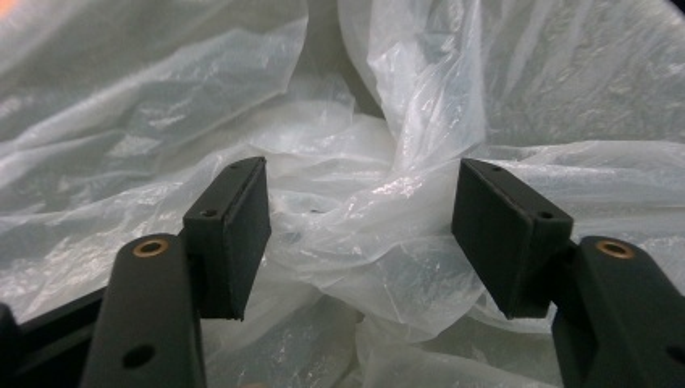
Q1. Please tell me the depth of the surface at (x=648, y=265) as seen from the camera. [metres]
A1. 0.067 m

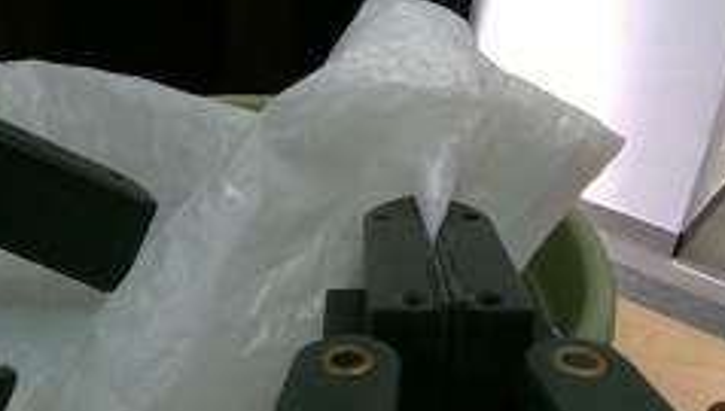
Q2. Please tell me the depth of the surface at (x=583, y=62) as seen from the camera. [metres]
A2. 1.726 m

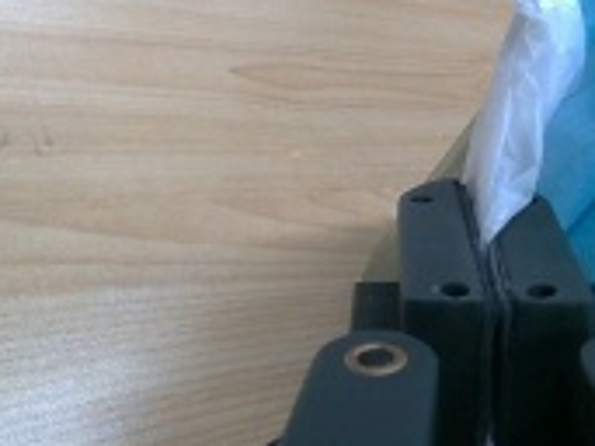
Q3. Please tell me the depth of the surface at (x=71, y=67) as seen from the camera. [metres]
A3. 0.247 m

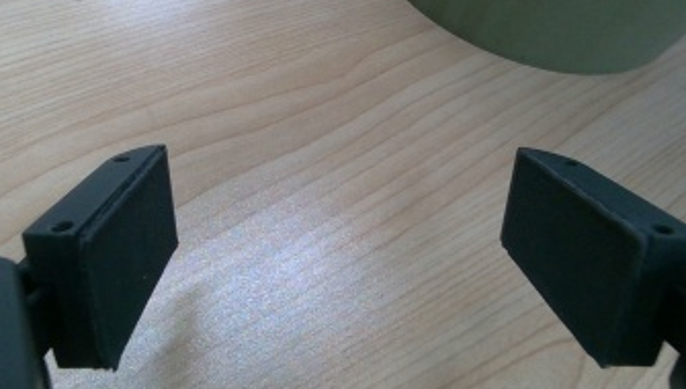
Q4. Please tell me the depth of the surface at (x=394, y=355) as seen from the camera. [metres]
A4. 0.125 m

